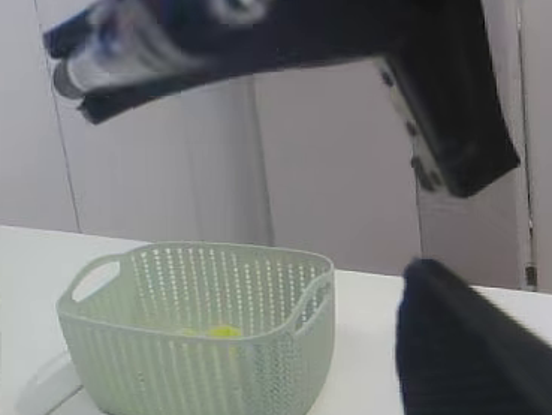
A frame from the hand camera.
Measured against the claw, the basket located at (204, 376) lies right.
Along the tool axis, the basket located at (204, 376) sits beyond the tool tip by 31.4 centimeters.
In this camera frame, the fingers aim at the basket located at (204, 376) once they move down.
